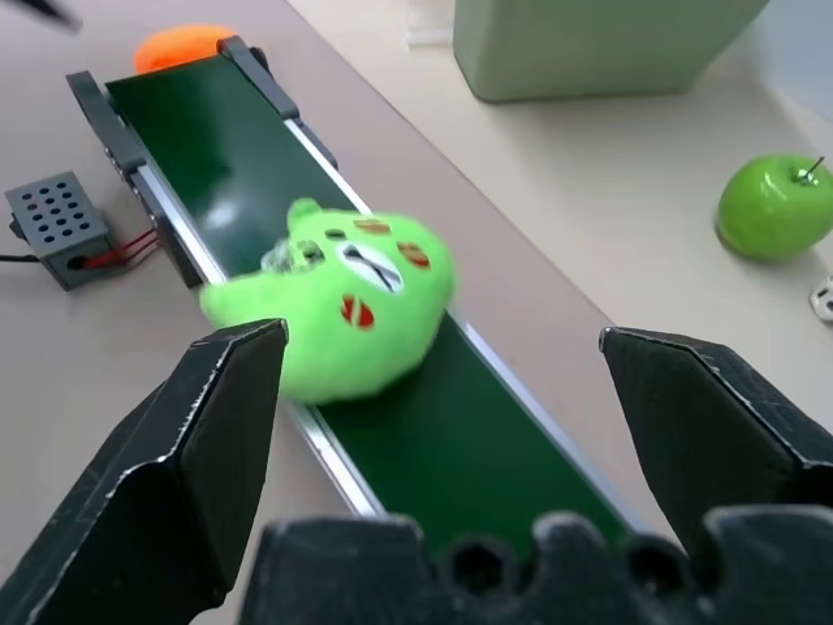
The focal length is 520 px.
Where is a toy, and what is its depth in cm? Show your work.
Pixel: (359, 285)
Opposite edges: (287, 239), (409, 368)
Apparent span = √((409 - 287)² + (368 - 239)²) = 178 px
Actual span ≈ 7.5 cm
Depth = focal length × actual span / apparent span = 520 × 7.5 / 178 = 21.9 cm
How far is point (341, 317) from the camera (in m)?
0.20
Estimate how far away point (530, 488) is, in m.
0.20
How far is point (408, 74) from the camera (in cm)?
45.7
